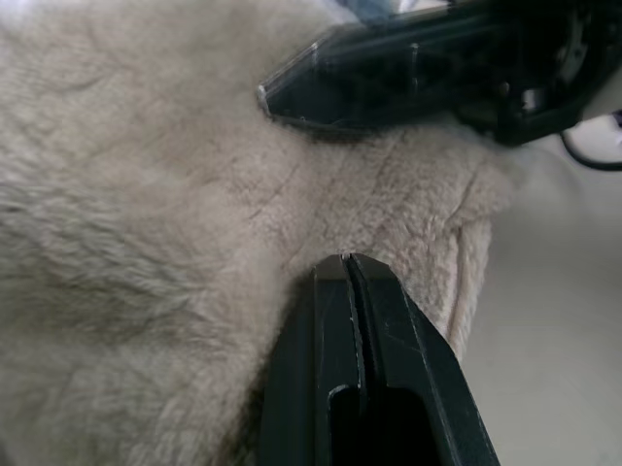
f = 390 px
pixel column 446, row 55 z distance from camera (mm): 105
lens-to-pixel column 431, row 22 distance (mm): 101
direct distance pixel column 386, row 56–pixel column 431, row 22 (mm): 15
